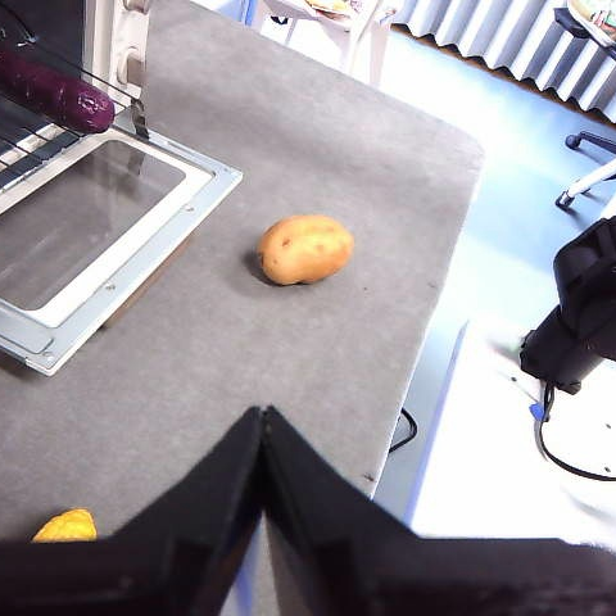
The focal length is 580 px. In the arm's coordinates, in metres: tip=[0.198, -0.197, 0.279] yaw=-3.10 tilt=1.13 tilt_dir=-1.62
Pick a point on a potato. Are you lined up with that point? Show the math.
Potato: pixel (306, 248)
Where the gripper would land if lowered straight down: below the picture
Offset right in the picture ~ 0.084 m
Offset up in the picture ~ 0.336 m
Picture right, in the arm's axes = (cos(yaw), sin(yaw)) = (cos(-3.10), sin(-3.10)) = (-0.999, -0.042)
Picture up, in the arm's axes = (-sin(yaw), cos(yaw)) = (0.042, -0.999)
Move = offset right * picture right + offset up * picture up = 0.084 * (-0.999, -0.042) + 0.336 * (0.042, -0.999) = (-0.070, -0.339) m
New position = tip + move = (0.198, -0.197) + (-0.070, -0.339) = (0.128, -0.536) m
Length of the move = sqrt((-0.070)**2 + (-0.339)**2) = 0.346 m
Lined up (within 0.02 m)? 0.346 >= 0.02, so no
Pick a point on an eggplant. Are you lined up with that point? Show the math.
Eggplant: pixel (35, 82)
Where the gripper would land if lowered straight down: below the picture
Offset right in the picture ~ -0.157 m
Offset up in the picture ~ 0.389 m
Picture right, in the arm's axes = (cos(yaw), sin(yaw)) = (cos(-3.10), sin(-3.10)) = (-0.999, -0.042)
Picture up, in the arm's axes = (-sin(yaw), cos(yaw)) = (0.042, -0.999)
Move = offset right * picture right + offset up * picture up = -0.157 * (-0.999, -0.042) + 0.389 * (0.042, -0.999) = (0.173, -0.382) m
New position = tip + move = (0.198, -0.197) + (0.173, -0.382) = (0.371, -0.579) m
Length of the move = sqrt(0.173**2 + (-0.382)**2) = 0.419 m
Lined up (within 0.02 m)? 0.419 >= 0.02, so no
